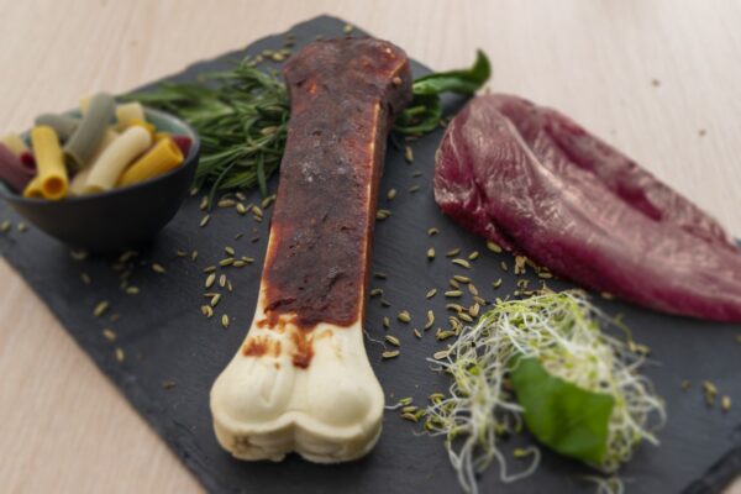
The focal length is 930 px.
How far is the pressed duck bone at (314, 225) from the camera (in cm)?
41.6
